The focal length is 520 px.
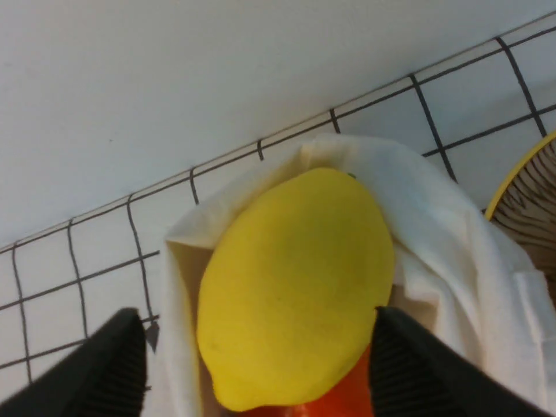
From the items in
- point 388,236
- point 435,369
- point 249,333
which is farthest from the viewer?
point 388,236

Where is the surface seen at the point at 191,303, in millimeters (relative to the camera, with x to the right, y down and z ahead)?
(-30, 34, 184)

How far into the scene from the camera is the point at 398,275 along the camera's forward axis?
0.20m

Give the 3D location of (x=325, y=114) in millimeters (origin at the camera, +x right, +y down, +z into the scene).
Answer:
(28, -56, 316)

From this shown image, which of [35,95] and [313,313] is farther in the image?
[35,95]

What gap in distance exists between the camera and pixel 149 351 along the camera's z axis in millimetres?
312

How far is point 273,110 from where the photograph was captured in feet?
0.98

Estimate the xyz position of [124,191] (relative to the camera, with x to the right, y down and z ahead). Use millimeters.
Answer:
(-101, -11, 339)

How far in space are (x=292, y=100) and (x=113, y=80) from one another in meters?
0.10

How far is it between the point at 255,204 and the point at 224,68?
9.0 centimetres

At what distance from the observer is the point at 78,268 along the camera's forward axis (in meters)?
0.34

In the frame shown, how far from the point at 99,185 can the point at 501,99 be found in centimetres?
23.6

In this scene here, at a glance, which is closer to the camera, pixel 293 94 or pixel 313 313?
pixel 313 313

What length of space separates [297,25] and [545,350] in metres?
0.16

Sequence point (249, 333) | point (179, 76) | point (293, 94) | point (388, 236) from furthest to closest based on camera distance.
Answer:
point (293, 94)
point (179, 76)
point (388, 236)
point (249, 333)

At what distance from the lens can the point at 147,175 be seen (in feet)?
1.07

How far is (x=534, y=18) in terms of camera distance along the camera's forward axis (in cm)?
28.8

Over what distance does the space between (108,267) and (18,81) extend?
15.0 centimetres

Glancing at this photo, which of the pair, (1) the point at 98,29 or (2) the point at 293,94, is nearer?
(1) the point at 98,29

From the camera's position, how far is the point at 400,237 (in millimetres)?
197

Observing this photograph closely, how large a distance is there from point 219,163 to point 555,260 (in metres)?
0.19

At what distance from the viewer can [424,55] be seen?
11.46 inches

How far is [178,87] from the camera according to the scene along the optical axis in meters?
0.25
